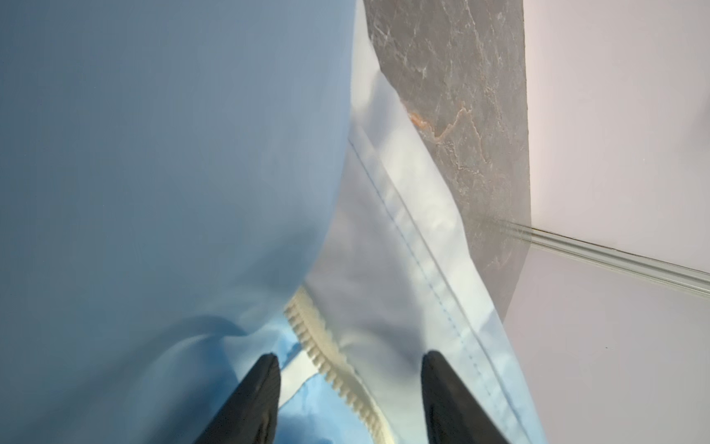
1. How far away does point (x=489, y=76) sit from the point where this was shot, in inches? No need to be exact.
~9 in
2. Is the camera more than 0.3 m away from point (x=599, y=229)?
Yep
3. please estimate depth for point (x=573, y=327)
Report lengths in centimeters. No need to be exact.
~65 cm
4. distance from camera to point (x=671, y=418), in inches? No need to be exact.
~21 in
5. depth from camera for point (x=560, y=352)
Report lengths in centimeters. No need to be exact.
~64 cm
